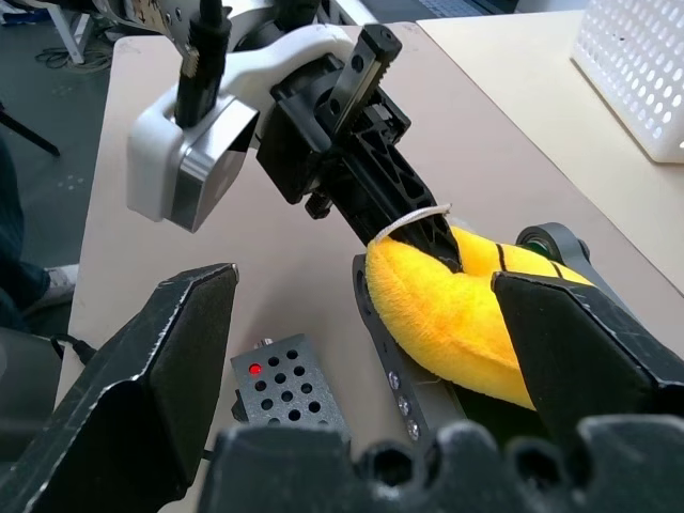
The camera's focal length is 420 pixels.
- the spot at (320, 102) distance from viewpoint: 17.0 centimeters.
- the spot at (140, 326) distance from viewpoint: 6.6 centimeters.
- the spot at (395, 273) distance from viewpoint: 15.9 centimeters.
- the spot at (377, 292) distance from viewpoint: 16.4 centimeters.
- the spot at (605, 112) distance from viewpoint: 45.9 centimeters.
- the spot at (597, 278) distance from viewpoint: 23.4 centimeters.
